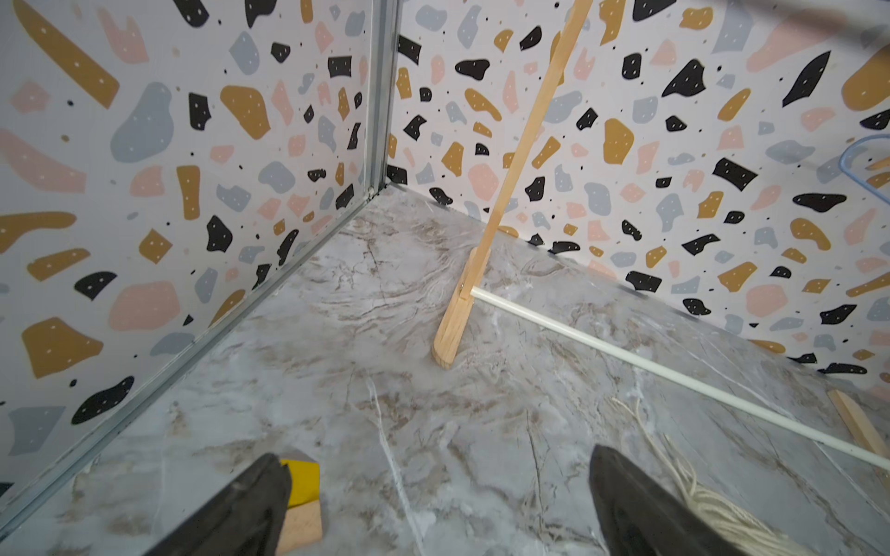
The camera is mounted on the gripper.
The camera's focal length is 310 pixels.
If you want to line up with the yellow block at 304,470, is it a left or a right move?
left
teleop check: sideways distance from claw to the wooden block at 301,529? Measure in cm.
left: 10.5 centimetres
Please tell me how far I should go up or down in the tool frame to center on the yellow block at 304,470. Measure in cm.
down: 15.4 centimetres
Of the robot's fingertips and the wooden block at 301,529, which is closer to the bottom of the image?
the wooden block at 301,529
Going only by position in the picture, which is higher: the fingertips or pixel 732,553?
the fingertips
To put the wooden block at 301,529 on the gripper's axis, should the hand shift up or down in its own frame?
down
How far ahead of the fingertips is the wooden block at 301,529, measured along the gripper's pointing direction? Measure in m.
0.071 metres
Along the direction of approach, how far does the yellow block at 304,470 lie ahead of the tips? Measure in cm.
10.5 centimetres
